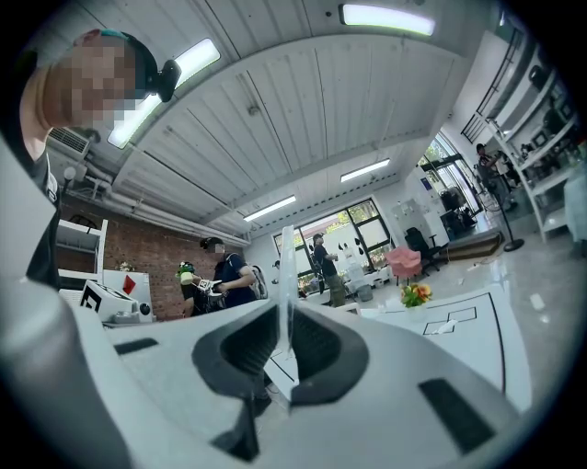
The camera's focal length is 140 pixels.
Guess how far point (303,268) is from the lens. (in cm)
Approximately 399.3 centimetres.

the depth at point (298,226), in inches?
Approximately 166.2 inches.

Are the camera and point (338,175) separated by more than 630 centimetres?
No.

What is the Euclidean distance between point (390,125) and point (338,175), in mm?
Approximately 1499 millimetres.

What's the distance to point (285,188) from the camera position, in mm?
Approximately 2911 millimetres.

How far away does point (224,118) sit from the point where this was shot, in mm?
Approximately 1192 millimetres.

